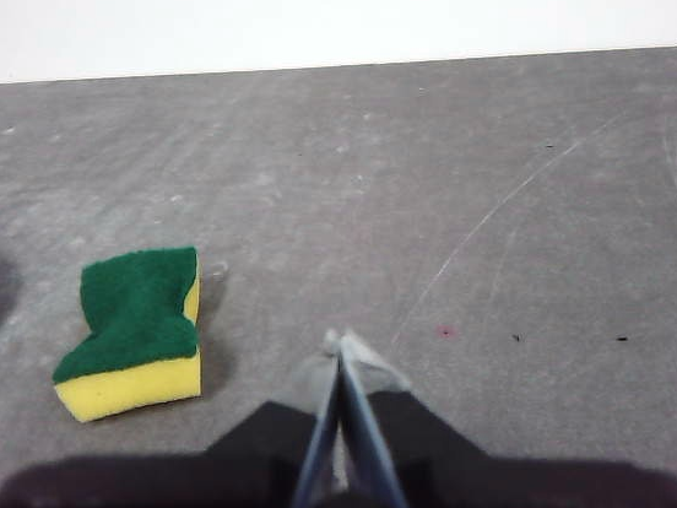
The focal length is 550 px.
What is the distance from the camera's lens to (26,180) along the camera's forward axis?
532mm

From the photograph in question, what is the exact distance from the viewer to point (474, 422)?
0.259m

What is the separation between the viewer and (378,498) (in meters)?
0.087

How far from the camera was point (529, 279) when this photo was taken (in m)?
0.341

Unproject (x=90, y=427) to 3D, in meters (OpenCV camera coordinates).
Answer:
(-0.123, 0.086, 0.279)

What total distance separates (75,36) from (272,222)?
22.81 inches

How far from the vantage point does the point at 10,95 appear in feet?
2.601

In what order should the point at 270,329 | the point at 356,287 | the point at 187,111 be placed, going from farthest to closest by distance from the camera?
the point at 187,111 → the point at 356,287 → the point at 270,329

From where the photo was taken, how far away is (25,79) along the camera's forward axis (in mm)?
850

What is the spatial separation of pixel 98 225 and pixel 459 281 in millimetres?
291

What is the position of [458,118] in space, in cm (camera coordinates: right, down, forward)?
(12.3, -13.9, 56.4)

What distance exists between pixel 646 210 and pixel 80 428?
38.2cm

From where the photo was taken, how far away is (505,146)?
1.639ft

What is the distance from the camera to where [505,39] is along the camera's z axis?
0.722m

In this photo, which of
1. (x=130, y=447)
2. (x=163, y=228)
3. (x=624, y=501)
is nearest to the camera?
(x=624, y=501)

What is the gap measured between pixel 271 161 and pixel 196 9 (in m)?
0.367

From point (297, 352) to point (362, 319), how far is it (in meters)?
0.044

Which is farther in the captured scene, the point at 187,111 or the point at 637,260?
the point at 187,111

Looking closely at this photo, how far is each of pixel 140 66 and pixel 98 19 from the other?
0.266 ft

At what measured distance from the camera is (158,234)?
0.427 metres

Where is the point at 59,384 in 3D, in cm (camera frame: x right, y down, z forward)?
(-13.2, 6.2, 26.5)

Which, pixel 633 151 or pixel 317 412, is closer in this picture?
pixel 317 412
